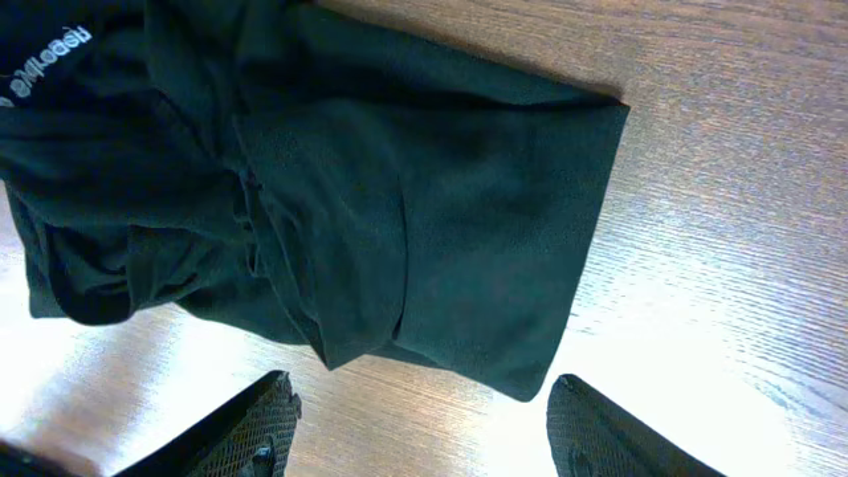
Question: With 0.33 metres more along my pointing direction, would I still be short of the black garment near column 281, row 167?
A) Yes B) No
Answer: B

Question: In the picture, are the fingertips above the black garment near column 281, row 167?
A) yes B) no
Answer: B

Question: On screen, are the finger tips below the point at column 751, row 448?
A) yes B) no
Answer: B

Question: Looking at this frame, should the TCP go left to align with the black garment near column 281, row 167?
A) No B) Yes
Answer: B

